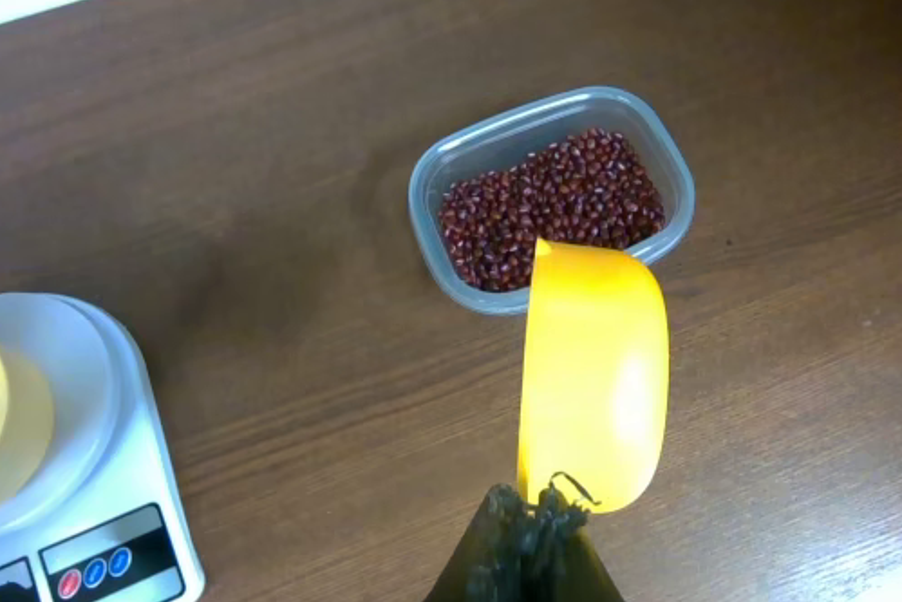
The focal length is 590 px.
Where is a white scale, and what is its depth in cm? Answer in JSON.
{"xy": [76, 555], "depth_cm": 32.9}
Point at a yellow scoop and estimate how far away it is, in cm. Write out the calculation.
Location: (595, 385)
Endpoints: (587, 490), (605, 250)
Apparent size = √((605 - 587)² + (490 - 250)²) = 241 px
Physical size ≈ 4.4 cm
Depth = focal length · physical size / apparent size = 590 · 4.4 / 241 = 10.8 cm
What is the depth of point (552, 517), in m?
0.08
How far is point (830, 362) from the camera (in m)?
0.39
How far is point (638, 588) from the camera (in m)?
0.34
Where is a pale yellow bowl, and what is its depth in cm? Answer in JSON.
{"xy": [4, 391], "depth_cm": 29.4}
